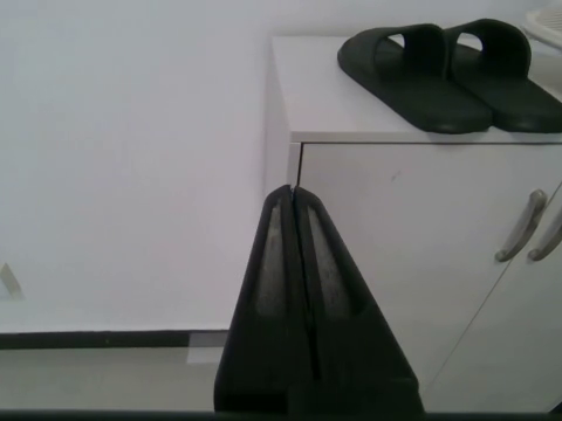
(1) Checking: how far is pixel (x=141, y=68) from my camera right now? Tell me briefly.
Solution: Seen from the camera, pixel (x=141, y=68) lies at a depth of 44.3 cm.
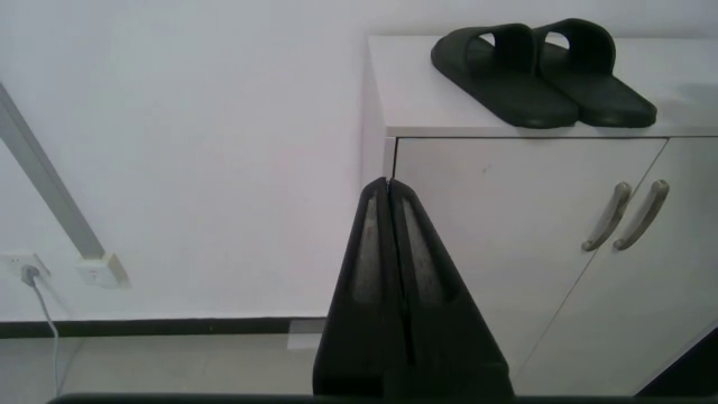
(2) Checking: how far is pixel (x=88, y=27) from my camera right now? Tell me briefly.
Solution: Seen from the camera, pixel (x=88, y=27) lies at a depth of 41.7 cm.
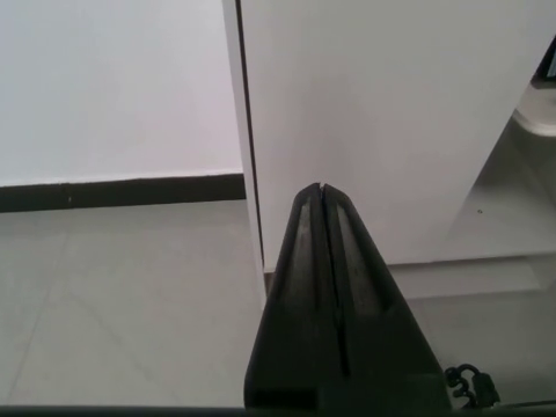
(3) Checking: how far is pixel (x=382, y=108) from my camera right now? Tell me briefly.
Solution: Seen from the camera, pixel (x=382, y=108) lies at a depth of 27.0 cm.
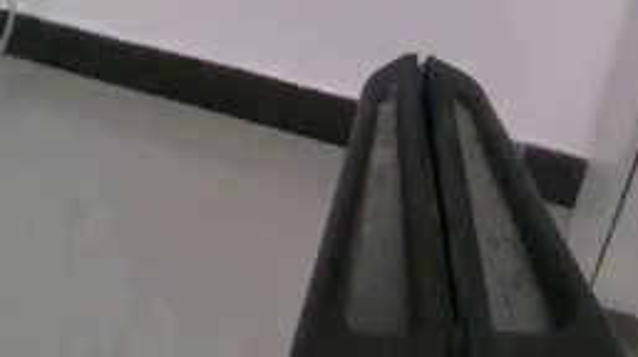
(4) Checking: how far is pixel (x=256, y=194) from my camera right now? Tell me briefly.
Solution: Seen from the camera, pixel (x=256, y=194) lies at a depth of 75.4 cm.
